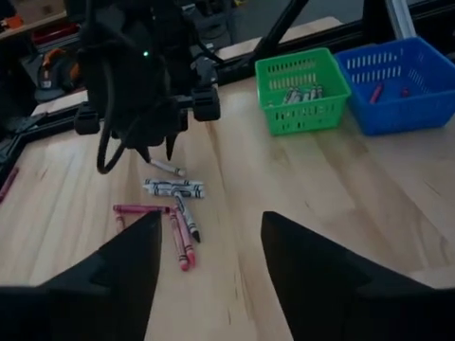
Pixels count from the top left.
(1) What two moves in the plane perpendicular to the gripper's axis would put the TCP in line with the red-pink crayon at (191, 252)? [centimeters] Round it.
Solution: left: 1, down: 14
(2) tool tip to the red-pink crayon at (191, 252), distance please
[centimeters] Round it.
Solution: 23
